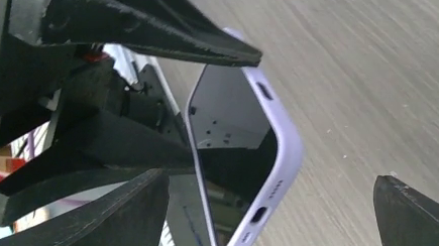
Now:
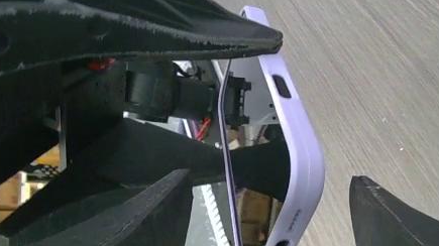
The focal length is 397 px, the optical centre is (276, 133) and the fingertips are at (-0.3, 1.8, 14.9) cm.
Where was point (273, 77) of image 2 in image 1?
[257, 83]
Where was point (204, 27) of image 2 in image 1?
[203, 37]
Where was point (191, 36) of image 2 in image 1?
[196, 42]
